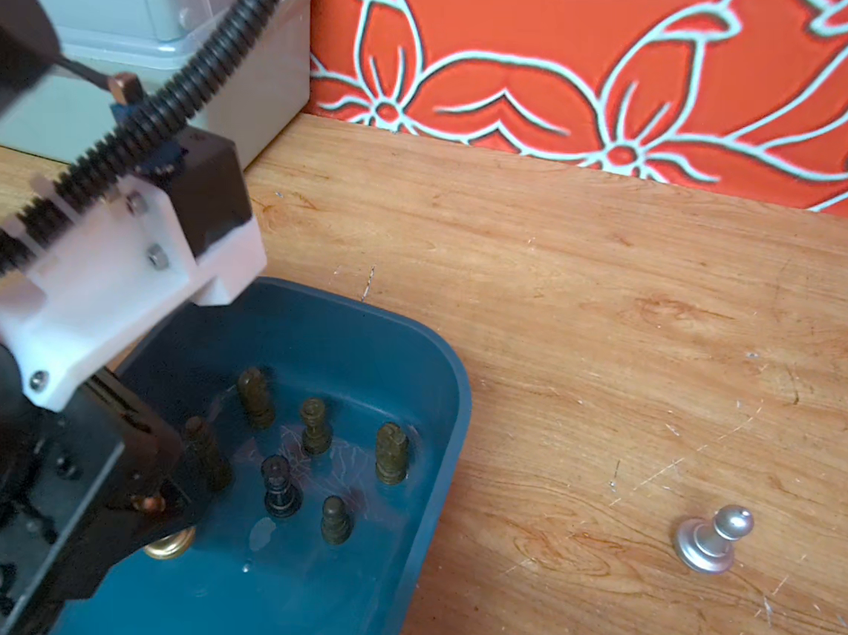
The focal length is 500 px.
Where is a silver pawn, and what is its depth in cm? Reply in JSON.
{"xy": [708, 540], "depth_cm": 23.6}
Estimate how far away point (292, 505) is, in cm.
26.2
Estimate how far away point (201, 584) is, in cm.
24.8
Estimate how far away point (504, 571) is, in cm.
24.7
